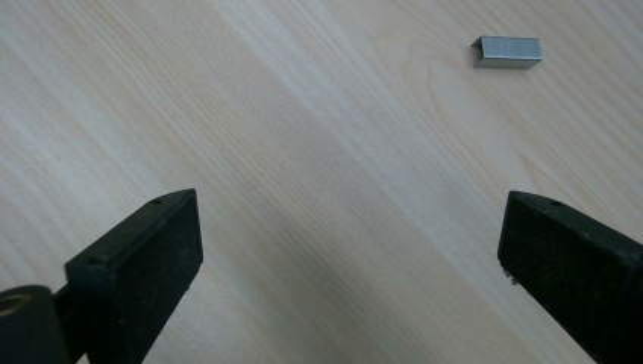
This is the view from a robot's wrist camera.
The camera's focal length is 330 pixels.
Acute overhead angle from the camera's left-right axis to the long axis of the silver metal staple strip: 2 degrees
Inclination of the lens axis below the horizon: 77 degrees
